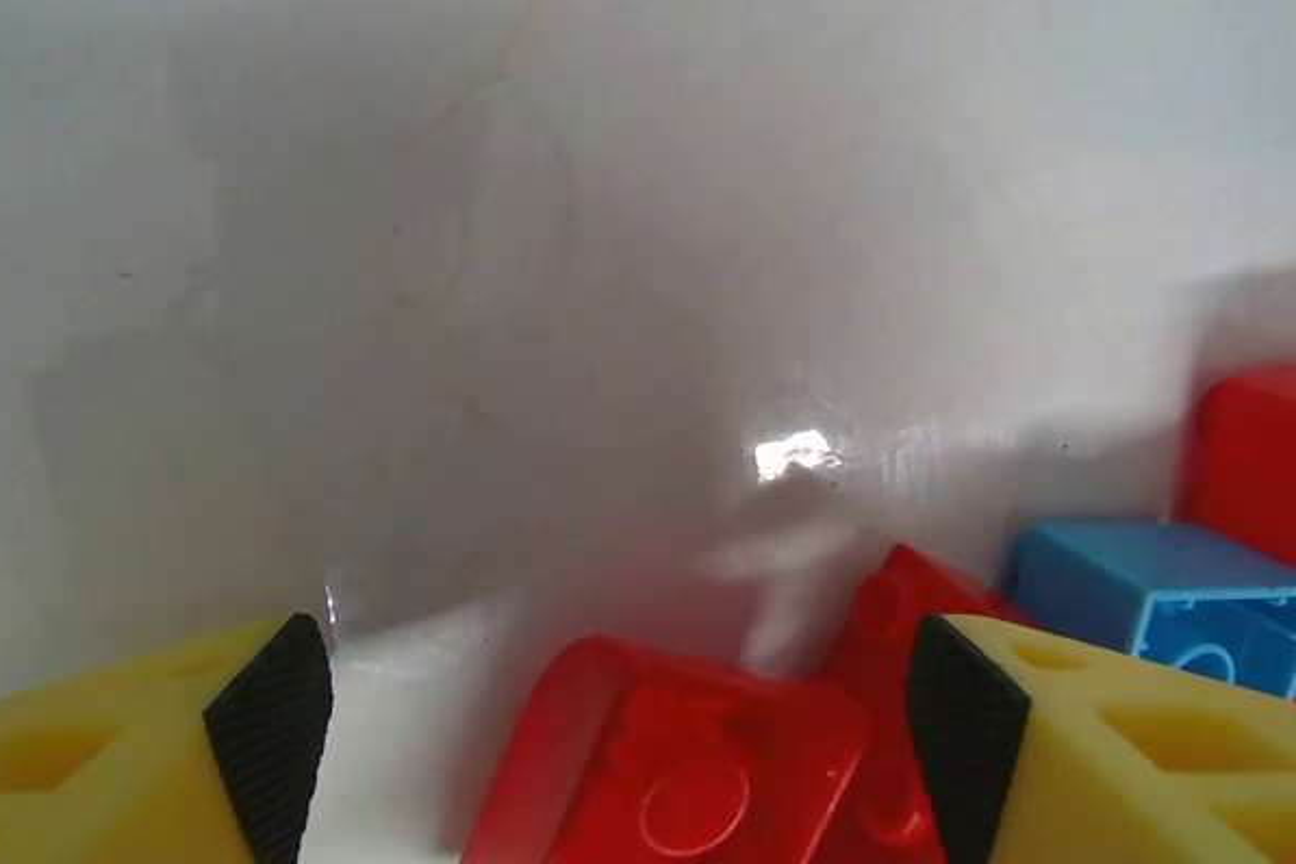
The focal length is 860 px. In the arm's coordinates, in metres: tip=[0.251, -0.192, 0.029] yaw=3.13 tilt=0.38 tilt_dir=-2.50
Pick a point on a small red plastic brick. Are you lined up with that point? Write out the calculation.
Small red plastic brick: pixel (656, 756)
Spot straight below the gripper: (616, 659)
Offset right in the image ≈ 0.002 m
Offset up in the image ≈ -0.008 m
Image right, in the arm's axes = (cos(yaw), sin(yaw)) = (cos(3.13), sin(3.13)) = (-1.000, 0.012)
Image up, in the arm's axes = (-sin(yaw), cos(yaw)) = (-0.012, -1.000)
Move = offset right * image right + offset up * image up = 0.002 * (-1.000, 0.012) + (-0.008) * (-0.012, -1.000) = (-0.002, 0.008) m
New position = tip + move = (0.251, -0.192) + (-0.002, 0.008) = (0.249, -0.184) m
Length of the move = sqrt((-0.002)^2 + 0.008^2) = 0.008 m
Lined up (within 0.02 m)? 0.008 < 0.02, so yes
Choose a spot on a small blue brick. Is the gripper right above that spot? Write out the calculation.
Small blue brick: pixel (1173, 593)
Spot straight below the gripper: (616, 659)
Offset right in the image ≈ 0.070 m
Offset up in the image ≈ 0.000 m
Image right, in the arm's axes = (cos(yaw), sin(yaw)) = (cos(3.13), sin(3.13)) = (-1.000, 0.012)
Image up, in the arm's axes = (-sin(yaw), cos(yaw)) = (-0.012, -1.000)
Move = offset right * image right + offset up * image up = 0.070 * (-1.000, 0.012) + 0.000 * (-0.012, -1.000) = (-0.070, 0.001) m
New position = tip + move = (0.251, -0.192) + (-0.070, 0.001) = (0.181, -0.191) m
Length of the move = sqrt((-0.070)^2 + 0.001^2) = 0.070 m
Lined up (within 0.02 m)? 0.070 >= 0.02, so no
